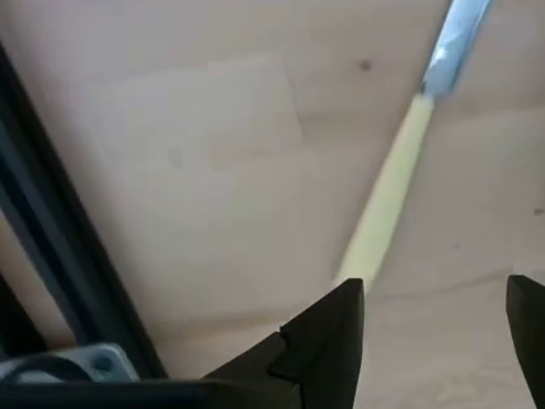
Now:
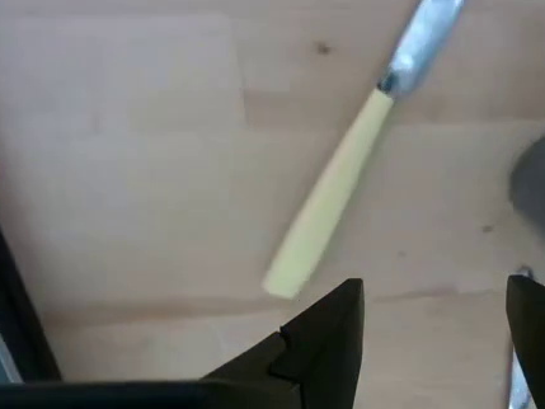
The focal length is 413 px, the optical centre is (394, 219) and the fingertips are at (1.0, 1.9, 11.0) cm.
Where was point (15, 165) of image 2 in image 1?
[116, 203]
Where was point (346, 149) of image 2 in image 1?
[396, 154]
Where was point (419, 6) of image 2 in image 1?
[450, 10]
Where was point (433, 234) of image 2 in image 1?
[487, 222]
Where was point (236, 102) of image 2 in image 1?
[294, 126]
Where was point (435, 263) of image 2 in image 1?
[491, 250]
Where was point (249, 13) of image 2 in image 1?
[295, 44]
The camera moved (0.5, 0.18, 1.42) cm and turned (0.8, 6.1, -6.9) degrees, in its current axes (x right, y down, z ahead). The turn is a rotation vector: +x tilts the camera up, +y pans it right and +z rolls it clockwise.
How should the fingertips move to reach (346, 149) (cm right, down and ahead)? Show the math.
In image 1: (396, 154)
Lens distortion: small
Without the rotation = (396, 154) rotated by (-0.8, -6.1, 6.9) degrees = (360, 158)
Parallax in x = 360 - 346 = 14 px
Pixels from centre = 360 - 394 = -34 px
Depth = (focal length * move right - pixels from centre * move ahead) / parallax = (413 * 0.5 - (-34) * 1.42) / 14 = (206.5 - (-48.28)) / 14 = 254.78 / 14 = 18.2 cm
Right of the camera = (x - centre x) * depth / focal length = (346 - 394) * 18.2 / 413 = -2.1 cm
Down from the camera = (y - centre y) * depth / focal length = (149 - 219) * 18.2 / 413 = -3.1 cm
From the fingertips = (right, down, depth) - fingertips = (-2.1, -3.1, 18.2) - (1.0, 1.9, 11.0) = (-3.1, -5.0, 7.2) cm
Is that point where the fingertips would close? no
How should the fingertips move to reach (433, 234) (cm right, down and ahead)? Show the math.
In image 1: (487, 222)
Lens distortion: small
Without the rotation = (487, 222) rotated by (-0.8, -6.1, 6.9) degrees = (440, 236)
Parallax in x = 440 - 433 = 7 px, too small to triangulate
Estimated depth ~ 21.5 cm
Right of the camera = (x - centre x) * depth / focal length = (433 - 394) * 21.5 / 413 = 2.0 cm
Down from the camera = (y - centre y) * depth / focal length = (234 - 219) * 21.5 / 413 = 0.8 cm
From the fingertips = (right, down, depth) - fingertips = (2.0, 0.8, 21.5) - (1.0, 1.9, 11.0) = (1.0, -1.1, 10.5) cm
Is that point where the fingertips would close? no
